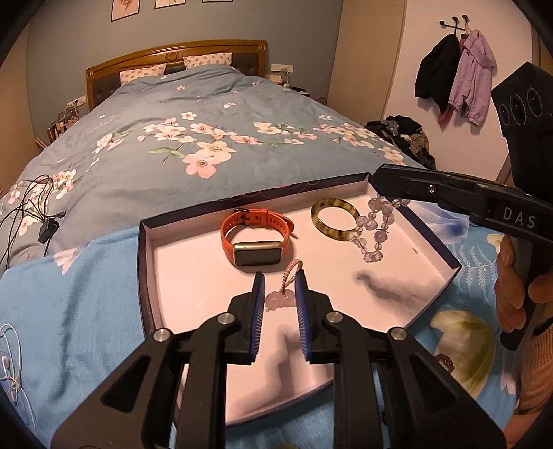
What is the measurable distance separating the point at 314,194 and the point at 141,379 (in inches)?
9.73

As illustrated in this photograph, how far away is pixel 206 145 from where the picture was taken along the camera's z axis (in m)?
0.464

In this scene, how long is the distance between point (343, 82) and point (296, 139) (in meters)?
1.964

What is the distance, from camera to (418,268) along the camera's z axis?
0.681 ft

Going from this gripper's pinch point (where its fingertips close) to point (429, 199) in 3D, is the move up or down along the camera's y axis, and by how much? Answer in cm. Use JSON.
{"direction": "up", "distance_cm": 4.9}

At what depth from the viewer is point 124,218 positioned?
305mm

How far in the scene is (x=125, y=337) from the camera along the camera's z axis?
0.123 meters

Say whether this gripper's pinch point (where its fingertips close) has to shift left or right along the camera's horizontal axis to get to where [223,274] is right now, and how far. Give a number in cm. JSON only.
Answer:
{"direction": "left", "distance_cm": 4.9}

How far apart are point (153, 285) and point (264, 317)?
0.332ft

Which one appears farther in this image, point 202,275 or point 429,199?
point 202,275

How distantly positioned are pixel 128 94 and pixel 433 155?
7.852 ft

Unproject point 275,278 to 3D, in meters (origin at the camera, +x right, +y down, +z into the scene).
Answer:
(-0.003, 0.049, 0.186)

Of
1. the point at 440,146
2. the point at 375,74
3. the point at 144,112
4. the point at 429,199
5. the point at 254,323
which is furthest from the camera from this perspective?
the point at 375,74

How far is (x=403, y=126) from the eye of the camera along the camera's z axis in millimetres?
1315

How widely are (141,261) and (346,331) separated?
0.531ft

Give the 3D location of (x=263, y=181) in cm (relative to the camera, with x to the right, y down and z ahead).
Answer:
(-3.1, -8.3, 42.2)

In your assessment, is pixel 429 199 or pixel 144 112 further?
pixel 144 112

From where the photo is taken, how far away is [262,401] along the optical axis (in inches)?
4.32

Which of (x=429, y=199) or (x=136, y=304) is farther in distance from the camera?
(x=136, y=304)

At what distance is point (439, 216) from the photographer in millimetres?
287

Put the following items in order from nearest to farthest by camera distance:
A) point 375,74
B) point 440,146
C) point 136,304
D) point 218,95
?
1. point 136,304
2. point 218,95
3. point 440,146
4. point 375,74

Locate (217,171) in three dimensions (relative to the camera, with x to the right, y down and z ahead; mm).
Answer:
(-123, -104, 406)

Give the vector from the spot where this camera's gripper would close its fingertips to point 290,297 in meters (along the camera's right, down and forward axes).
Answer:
(0.008, 0.013, 0.001)

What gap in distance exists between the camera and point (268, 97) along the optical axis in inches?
42.66

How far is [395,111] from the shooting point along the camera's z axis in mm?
1497

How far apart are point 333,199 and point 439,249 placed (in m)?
0.153

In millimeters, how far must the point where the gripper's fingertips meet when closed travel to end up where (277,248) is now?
52
